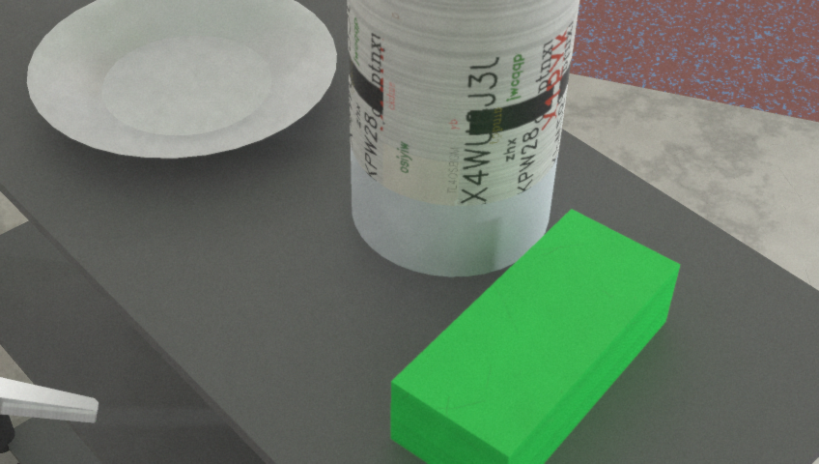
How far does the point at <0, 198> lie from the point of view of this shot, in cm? 104.8 cm
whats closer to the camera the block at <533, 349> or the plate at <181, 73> the block
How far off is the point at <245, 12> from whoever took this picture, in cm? 60.1 cm
